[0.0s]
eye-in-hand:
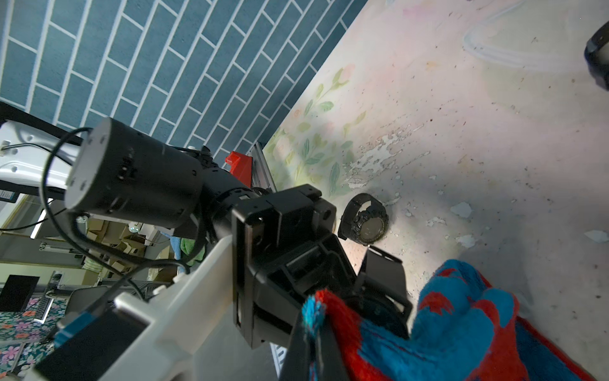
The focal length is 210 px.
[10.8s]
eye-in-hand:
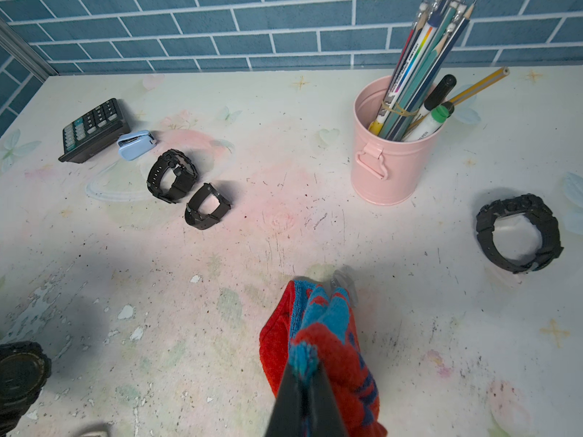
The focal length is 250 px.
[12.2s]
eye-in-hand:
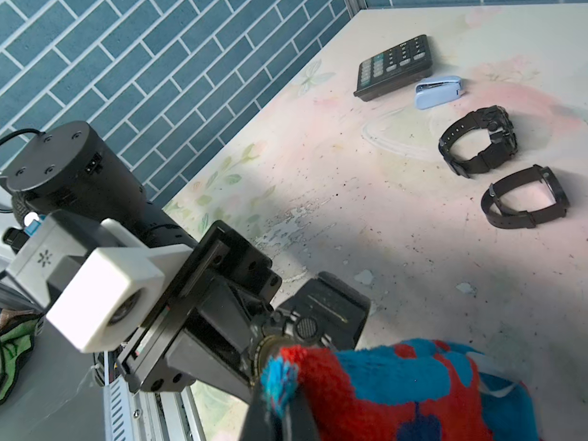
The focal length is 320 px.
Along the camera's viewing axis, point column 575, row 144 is 359 millimetres out.
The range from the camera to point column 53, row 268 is 122 millimetres.
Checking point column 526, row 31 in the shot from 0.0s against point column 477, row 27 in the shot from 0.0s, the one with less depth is point column 526, row 31 in the shot from 0.0s.
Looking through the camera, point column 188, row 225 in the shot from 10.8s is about 384 millimetres away.
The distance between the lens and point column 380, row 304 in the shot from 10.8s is 290 millimetres.
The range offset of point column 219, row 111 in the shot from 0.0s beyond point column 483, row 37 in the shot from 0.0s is 290 millimetres.
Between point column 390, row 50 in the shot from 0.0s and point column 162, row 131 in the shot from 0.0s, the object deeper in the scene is point column 162, row 131 in the shot from 0.0s.
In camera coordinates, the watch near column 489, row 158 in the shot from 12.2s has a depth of 367 millimetres.
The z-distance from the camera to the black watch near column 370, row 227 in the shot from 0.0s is 304 millimetres.
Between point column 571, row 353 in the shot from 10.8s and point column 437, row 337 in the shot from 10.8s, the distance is 130 millimetres.
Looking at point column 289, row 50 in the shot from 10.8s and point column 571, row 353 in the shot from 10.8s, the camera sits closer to point column 571, row 353 in the shot from 10.8s.
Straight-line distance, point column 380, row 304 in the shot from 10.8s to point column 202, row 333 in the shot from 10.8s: 223 millimetres.
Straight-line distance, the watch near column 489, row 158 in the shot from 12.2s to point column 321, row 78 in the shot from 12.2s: 420 millimetres.
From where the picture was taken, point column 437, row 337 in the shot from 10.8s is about 266 millimetres away.
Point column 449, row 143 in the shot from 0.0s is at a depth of 292 millimetres.
